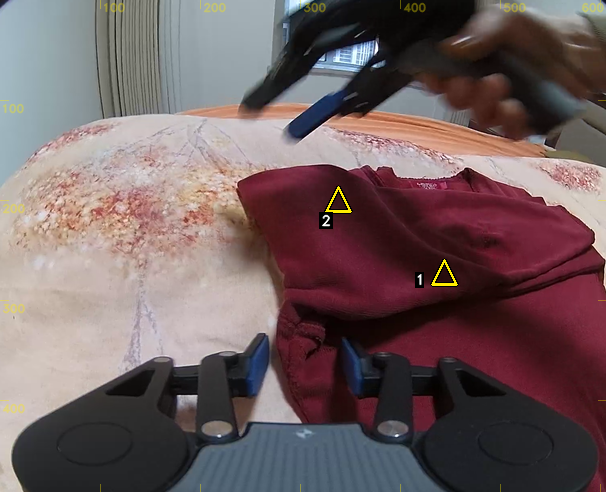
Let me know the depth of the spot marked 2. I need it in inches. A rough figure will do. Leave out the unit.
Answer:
8
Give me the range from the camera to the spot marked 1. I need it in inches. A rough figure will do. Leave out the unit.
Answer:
8
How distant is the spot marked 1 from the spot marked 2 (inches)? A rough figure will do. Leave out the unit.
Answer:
4
